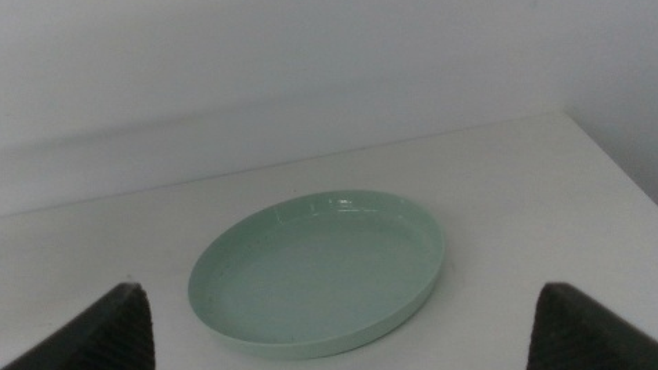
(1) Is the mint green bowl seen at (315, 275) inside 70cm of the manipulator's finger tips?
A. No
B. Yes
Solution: B
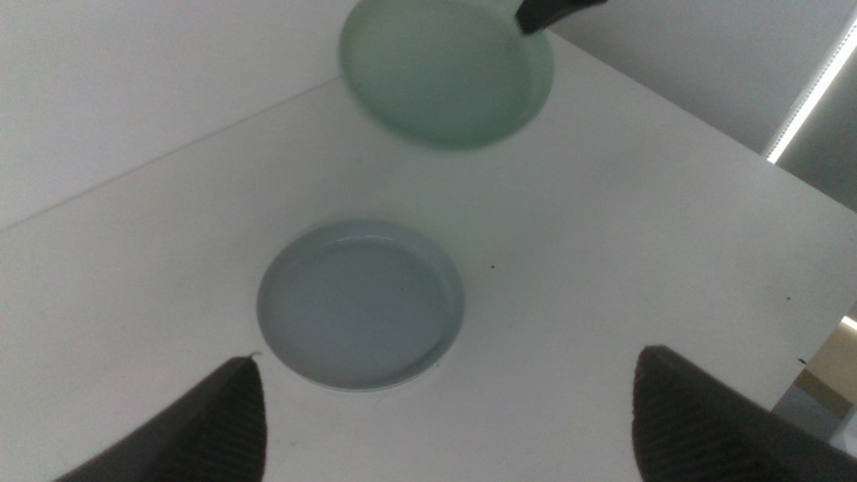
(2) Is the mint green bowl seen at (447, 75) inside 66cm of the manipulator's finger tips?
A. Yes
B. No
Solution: A
